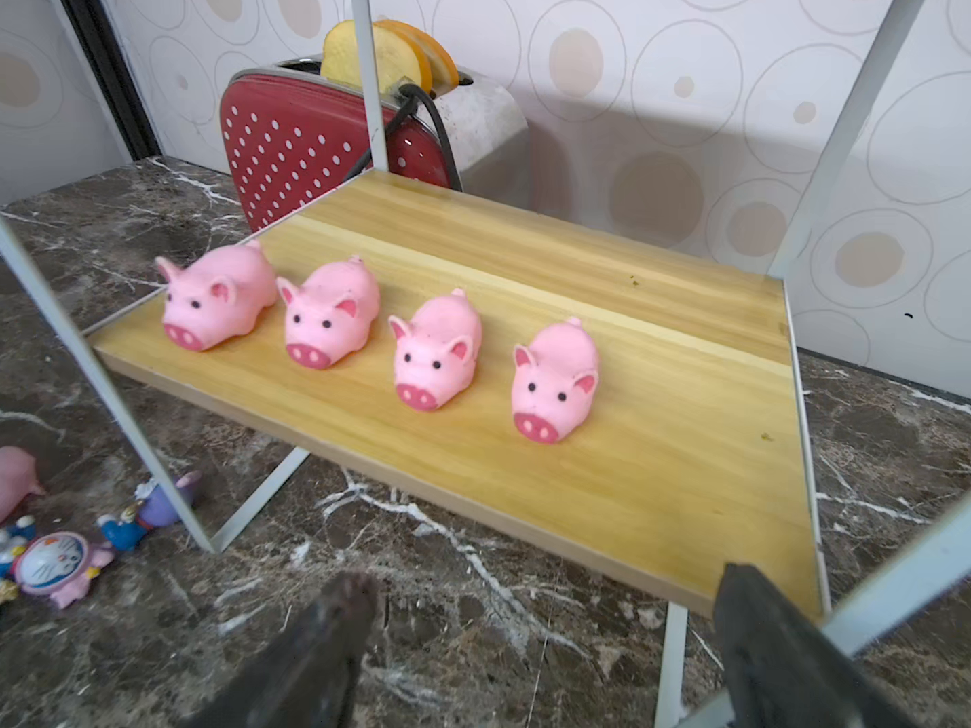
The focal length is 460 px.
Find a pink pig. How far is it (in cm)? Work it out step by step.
Pixel: (438, 340)
Edges: (432, 298), (443, 404)
Span in pixels = sqrt((443 - 432)**2 + (404 - 298)**2) = 107 px
True span ~ 4.1 cm
Depth = focal length * true span / span in pixels = 460 * 4.1 / 107 = 17.6 cm
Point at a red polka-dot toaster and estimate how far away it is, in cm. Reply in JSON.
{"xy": [293, 125], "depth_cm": 36.2}
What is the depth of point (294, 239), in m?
0.254
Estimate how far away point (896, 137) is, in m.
0.405
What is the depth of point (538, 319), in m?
0.227
